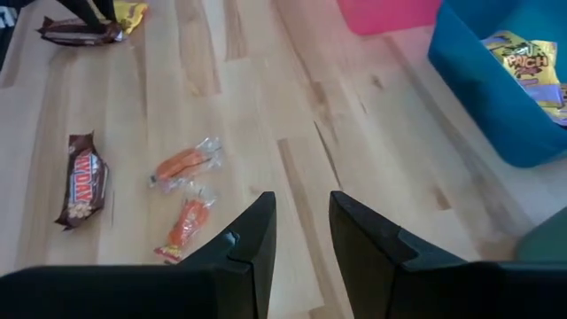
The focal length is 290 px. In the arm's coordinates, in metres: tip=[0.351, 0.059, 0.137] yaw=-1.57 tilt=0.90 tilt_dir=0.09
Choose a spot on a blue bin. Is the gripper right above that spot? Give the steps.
Blue bin: at (526, 137)
Where the gripper would land: (314, 272)
Gap right in the picture ≈ 0.179 m
Gap up in the picture ≈ 0.095 m
Picture right, in the arm's axes = (cos(yaw), sin(yaw)) = (cos(-1.57), sin(-1.57)) = (0.001, -1.000)
Picture up, in the arm's axes = (-sin(yaw), cos(yaw)) = (1.000, 0.001)
Move = gap right × picture right + gap up × picture up = 0.179 × (0.001, -1.000) + 0.095 × (1.000, 0.001) = (0.095, -0.179) m
New position = tip + move = (0.351, 0.059) + (0.095, -0.179) = (0.446, -0.120) m
Length of the move = √(0.095² + (-0.179)²) = 0.203 m
Lined up (within 0.02 m)? 0.203 ≥ 0.02, so no
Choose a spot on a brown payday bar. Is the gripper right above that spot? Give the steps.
Brown payday bar: at (87, 168)
Where the gripper would land: (314, 272)
Gap right in the picture ≈ -0.203 m
Gap up in the picture ≈ 0.085 m
Picture right, in the arm's axes = (cos(yaw), sin(yaw)) = (cos(-1.57), sin(-1.57)) = (0.001, -1.000)
Picture up, in the arm's axes = (-sin(yaw), cos(yaw)) = (1.000, 0.001)
Move = gap right × picture right + gap up × picture up = -0.203 × (0.001, -1.000) + 0.085 × (1.000, 0.001) = (0.085, 0.203) m
New position = tip + move = (0.351, 0.059) + (0.085, 0.203) = (0.436, 0.262) m
Length of the move = √(0.085² + 0.203²) = 0.220 m
Lined up (within 0.02 m)? 0.220 ≥ 0.02, so no
